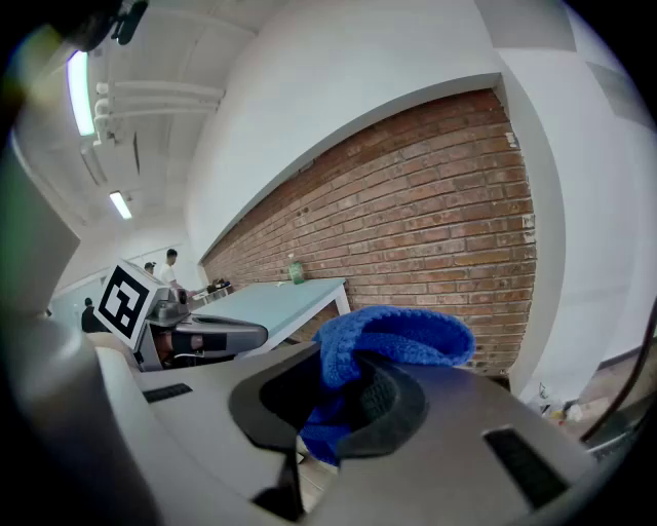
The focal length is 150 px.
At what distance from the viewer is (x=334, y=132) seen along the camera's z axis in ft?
1.778

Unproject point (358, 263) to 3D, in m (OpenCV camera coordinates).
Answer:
(0.155, -0.002, 0.830)

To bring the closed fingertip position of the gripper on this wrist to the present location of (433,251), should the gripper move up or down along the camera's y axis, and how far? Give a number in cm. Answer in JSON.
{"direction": "up", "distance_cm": 10.8}

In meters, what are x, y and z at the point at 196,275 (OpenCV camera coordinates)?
(-3.669, 0.326, 3.495)

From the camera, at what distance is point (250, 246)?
1.488m

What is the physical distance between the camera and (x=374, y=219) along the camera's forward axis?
0.708 metres

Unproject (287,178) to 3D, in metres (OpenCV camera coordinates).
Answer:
(-0.268, -0.545, 0.897)

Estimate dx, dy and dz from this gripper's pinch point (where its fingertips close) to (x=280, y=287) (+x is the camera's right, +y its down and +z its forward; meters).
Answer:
(-0.357, 0.118, 1.005)

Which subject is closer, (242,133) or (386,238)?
(386,238)

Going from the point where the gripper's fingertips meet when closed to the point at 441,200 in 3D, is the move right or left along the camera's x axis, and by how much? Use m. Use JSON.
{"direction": "right", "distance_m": 0.452}

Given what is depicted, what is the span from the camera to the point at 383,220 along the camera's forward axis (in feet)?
2.244

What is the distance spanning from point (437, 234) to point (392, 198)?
0.247 meters

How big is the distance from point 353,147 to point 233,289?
2569 mm

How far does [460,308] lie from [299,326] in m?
0.731

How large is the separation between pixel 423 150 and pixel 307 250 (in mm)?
836

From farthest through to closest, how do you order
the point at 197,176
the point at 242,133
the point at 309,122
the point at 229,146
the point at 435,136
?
the point at 197,176 > the point at 229,146 > the point at 242,133 > the point at 309,122 > the point at 435,136

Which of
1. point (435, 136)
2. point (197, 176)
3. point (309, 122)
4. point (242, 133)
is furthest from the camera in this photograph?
point (197, 176)

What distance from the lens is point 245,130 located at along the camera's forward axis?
2.811ft

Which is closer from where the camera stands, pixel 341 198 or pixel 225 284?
pixel 341 198

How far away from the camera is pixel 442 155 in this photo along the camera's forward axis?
0.454 meters

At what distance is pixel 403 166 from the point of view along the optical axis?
557 millimetres

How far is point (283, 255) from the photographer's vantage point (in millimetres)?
1194

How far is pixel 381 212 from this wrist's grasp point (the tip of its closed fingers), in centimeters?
68.7

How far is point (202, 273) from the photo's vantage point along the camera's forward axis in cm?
360.5

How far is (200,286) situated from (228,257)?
8.864ft

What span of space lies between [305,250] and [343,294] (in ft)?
1.281
